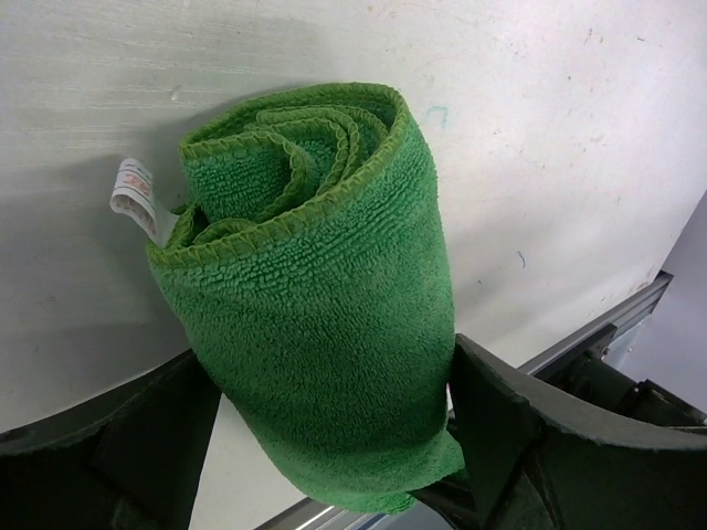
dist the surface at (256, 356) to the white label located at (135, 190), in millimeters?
46 mm
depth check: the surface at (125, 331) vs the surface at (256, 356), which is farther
The surface at (125, 331)
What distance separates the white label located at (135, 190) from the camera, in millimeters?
95 mm
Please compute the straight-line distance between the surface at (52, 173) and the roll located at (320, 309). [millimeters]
72 mm
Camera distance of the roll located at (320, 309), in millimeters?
87 mm
